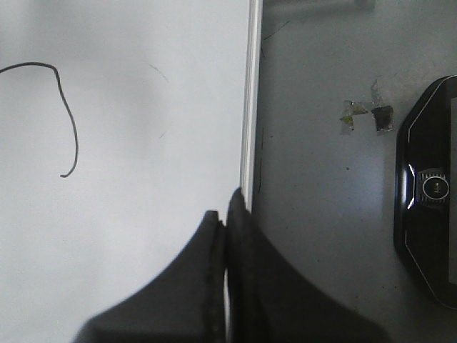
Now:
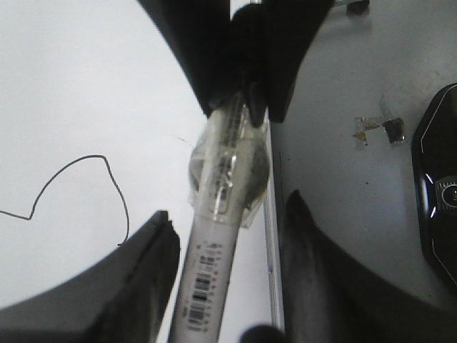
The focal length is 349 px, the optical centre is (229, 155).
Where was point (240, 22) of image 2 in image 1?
moved
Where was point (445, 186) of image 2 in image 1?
[427, 177]
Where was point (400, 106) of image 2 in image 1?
[392, 93]
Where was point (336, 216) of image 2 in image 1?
[312, 199]
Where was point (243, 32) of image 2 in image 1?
moved
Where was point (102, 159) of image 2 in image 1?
[51, 70]
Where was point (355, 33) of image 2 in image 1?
[356, 13]
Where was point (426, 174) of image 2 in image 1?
[409, 165]
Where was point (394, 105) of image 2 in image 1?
[386, 92]
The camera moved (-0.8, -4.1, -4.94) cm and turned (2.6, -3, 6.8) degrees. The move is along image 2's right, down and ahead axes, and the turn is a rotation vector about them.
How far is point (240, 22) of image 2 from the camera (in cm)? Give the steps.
Same point in image 1: it moved, so can't triangulate
Depth ≈ 9.7 cm
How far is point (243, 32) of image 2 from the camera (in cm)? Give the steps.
Same point in image 1: it moved, so can't triangulate
Depth ≈ 9.7 cm
